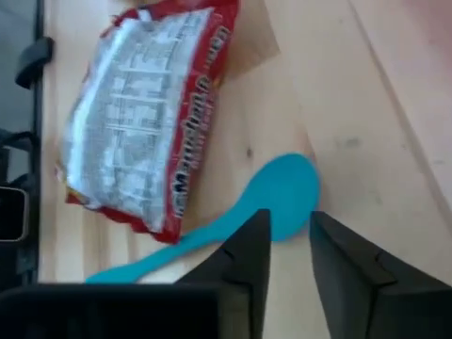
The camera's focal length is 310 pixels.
Suppose a calibration error shifted a marker from the red ramen packet at pixel column 136, row 132 to the teal spoon at pixel column 282, row 188. In which direction is the shift, right or left?
Answer:
right
If the red ramen packet at pixel column 136, row 132 were nudged slightly leftward in the image, would it get farther sideways from the teal spoon at pixel column 282, row 188?
Answer:
yes
